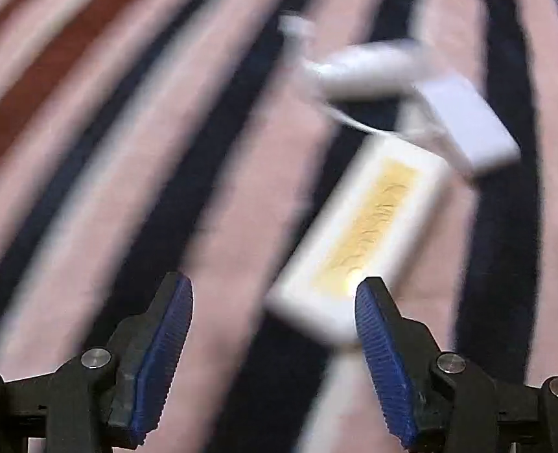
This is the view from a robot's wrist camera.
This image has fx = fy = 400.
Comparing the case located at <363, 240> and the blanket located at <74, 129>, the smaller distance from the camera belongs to the case.
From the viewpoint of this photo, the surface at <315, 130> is 181 mm away.
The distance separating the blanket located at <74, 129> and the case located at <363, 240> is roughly 168 mm.
